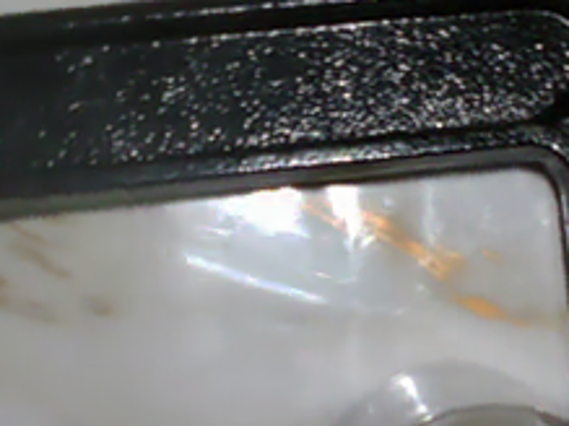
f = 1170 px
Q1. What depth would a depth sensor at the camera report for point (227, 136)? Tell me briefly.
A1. Somewhere near 10.8 inches.

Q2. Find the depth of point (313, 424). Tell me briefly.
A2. I'd say 11.1 inches.

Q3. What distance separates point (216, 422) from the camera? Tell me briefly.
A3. Close to 11.1 inches.

